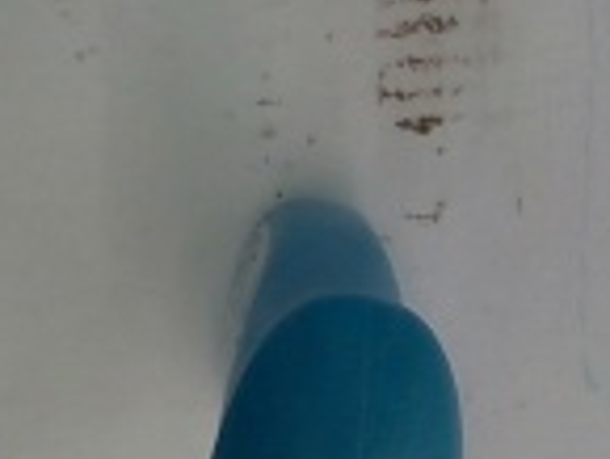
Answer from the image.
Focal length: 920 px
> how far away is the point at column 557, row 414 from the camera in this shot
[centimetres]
35.2 cm, roughly.
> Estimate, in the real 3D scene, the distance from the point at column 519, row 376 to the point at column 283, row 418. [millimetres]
Straight line: 195 mm.
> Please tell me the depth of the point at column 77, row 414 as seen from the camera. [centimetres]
Somewhere near 34.2 cm.
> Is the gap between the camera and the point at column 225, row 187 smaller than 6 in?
No
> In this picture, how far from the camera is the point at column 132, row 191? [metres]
Looks like 0.328 m.
